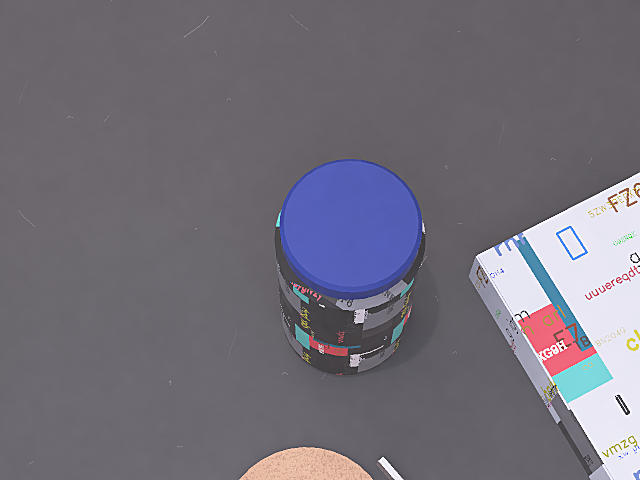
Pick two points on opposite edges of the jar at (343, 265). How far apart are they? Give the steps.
True size ≈ 6.8 cm
Edges: (275, 249), (416, 283)
Size in pixels = √((416 − 275)² + (283 − 249)²) = 145 px
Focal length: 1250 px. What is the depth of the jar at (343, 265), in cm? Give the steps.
Distance from the camera = focal length × true size ÷ size in pixels = 1250 × 6.8 ÷ 145 = 58.6 cm
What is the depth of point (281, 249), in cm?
58.5
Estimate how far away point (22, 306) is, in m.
0.71
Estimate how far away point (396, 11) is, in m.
0.78
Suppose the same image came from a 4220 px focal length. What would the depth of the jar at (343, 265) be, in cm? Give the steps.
Distance from the camera = focal length × true size ÷ size in pixels = 4220 × 6.8 ÷ 145 = 197.9 cm
